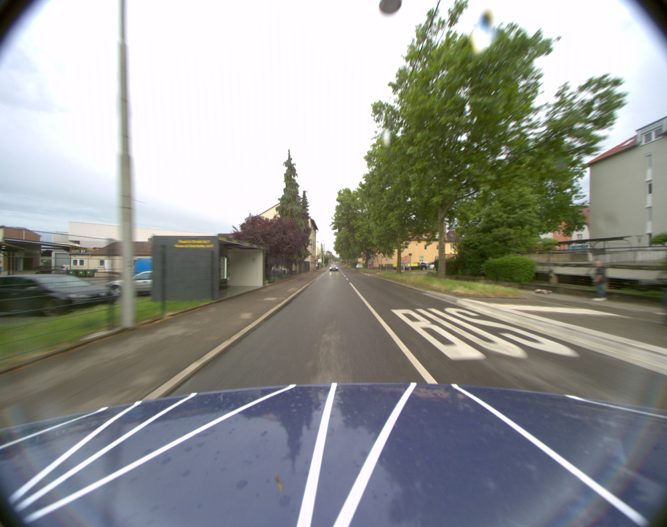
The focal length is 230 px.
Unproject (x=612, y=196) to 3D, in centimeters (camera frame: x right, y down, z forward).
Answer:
(3171, -794, 2675)

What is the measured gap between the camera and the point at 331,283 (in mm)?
20016

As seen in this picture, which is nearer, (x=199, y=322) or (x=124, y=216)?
(x=124, y=216)

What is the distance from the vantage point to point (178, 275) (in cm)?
877

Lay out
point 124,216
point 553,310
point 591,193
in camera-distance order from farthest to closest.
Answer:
point 591,193
point 553,310
point 124,216

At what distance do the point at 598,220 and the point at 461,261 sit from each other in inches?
829

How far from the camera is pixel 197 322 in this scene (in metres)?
6.40

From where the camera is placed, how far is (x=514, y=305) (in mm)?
8433

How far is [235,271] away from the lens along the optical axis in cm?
1487

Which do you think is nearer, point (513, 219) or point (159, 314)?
point (159, 314)

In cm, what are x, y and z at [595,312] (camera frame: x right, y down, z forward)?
(834, 149, 750)

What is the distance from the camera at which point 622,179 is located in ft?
84.8

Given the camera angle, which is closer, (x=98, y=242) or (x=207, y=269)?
(x=207, y=269)

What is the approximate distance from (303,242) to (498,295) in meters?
19.0

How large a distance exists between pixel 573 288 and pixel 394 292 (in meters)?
9.74

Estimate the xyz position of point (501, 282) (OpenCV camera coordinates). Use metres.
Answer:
(11.57, 1.14, 16.22)

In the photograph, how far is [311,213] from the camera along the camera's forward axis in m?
39.5

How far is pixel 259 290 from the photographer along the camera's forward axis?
537 inches

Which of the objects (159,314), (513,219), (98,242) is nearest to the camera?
(159,314)

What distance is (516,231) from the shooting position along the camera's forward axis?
17.7 meters

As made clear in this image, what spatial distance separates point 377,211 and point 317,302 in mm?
15382

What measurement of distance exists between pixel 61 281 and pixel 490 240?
72.9 ft

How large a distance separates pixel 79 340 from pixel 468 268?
24.0m
